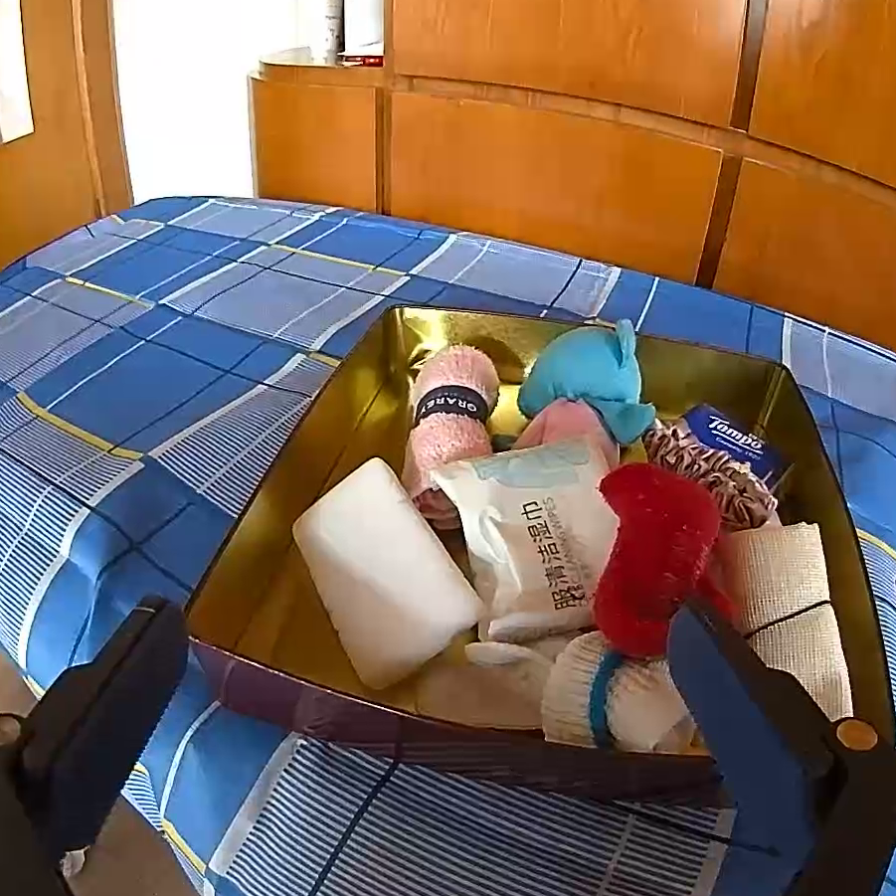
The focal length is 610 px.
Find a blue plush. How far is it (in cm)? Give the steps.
Position in the image: (589, 366)
Edge pixels: (520, 407), (641, 376)
Apparent size = √((641 - 520)² + (407 - 376)²) = 125 px
Physical size ≈ 7.0 cm
Depth = focal length × physical size / apparent size = 610 × 7.0 / 125 = 34.2 cm
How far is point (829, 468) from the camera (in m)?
0.270
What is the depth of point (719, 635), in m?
0.092
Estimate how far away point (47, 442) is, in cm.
34.4
